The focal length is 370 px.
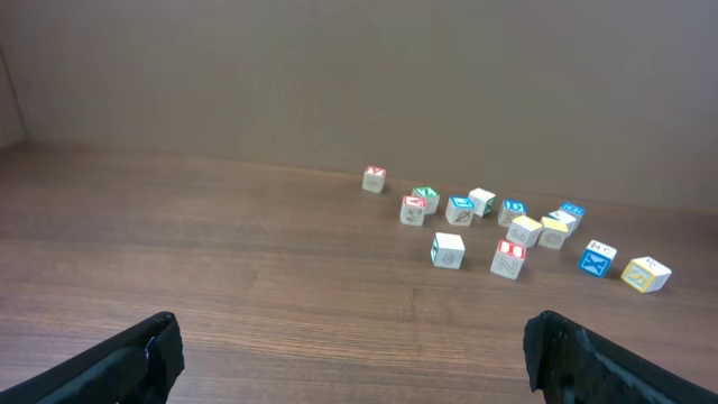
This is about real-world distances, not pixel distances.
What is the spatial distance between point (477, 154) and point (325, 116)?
0.866ft

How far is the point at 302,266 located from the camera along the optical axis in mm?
397

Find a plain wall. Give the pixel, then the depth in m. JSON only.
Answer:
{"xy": [359, 79], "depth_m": 0.567}

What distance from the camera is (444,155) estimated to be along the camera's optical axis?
24.57 inches

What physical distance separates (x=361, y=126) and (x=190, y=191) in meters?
0.282

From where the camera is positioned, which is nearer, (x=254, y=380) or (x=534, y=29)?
(x=254, y=380)

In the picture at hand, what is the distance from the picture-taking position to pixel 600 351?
7.1cm

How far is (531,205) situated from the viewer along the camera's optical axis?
1.983ft

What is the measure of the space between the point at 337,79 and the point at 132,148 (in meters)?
0.373

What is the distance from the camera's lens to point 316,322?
32.8 cm

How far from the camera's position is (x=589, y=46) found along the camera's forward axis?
0.538 meters

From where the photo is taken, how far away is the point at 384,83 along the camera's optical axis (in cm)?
57.0

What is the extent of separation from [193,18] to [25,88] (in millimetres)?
308

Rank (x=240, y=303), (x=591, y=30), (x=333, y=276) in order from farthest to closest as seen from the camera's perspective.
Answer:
1. (x=591, y=30)
2. (x=333, y=276)
3. (x=240, y=303)

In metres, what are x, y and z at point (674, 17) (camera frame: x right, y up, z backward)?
(0.451, 0.266, -0.518)

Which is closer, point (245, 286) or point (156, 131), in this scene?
point (245, 286)

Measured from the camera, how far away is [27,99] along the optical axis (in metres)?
0.585

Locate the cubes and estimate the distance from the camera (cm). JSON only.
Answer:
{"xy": [449, 249], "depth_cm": 41.3}

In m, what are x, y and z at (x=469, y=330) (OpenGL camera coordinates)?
(0.103, -0.120, -0.341)
